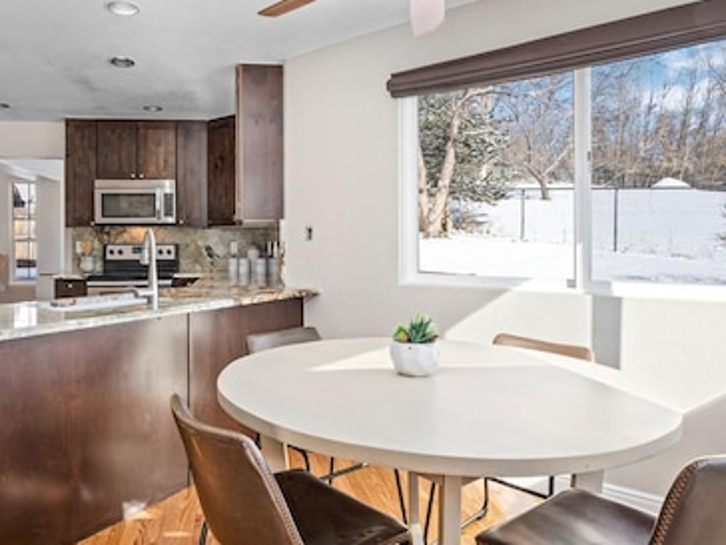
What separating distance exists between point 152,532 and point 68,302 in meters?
1.04

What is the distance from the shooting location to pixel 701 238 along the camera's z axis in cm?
252

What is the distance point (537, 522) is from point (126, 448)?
1654mm

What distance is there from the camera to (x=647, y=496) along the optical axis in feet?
8.56

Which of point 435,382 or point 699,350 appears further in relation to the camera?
point 699,350

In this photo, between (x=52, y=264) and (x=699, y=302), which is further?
(x=52, y=264)

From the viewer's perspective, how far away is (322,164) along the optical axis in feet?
11.3

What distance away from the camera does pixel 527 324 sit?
2812 mm

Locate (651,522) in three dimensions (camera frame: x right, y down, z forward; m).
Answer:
(0.70, 0.62, 1.57)

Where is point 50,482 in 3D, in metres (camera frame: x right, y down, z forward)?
(-1.18, 0.78, 2.00)

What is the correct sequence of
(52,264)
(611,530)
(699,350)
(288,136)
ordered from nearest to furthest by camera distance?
(611,530)
(699,350)
(288,136)
(52,264)

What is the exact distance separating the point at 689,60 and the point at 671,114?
0.22 metres

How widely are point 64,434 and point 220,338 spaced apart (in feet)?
3.11

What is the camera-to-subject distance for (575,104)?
2.72 meters

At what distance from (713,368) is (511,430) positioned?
152 centimetres

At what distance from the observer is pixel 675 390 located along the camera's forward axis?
2.48 metres

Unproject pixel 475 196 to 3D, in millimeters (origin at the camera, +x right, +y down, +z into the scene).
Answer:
(571, -414, 3053)

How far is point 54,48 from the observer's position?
121 inches

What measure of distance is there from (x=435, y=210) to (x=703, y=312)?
1287 millimetres

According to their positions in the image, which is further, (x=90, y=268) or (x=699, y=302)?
(x=90, y=268)

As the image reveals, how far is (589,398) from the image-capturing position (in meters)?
1.55

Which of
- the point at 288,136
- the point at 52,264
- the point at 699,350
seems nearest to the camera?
the point at 699,350

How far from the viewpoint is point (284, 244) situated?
3.69 meters
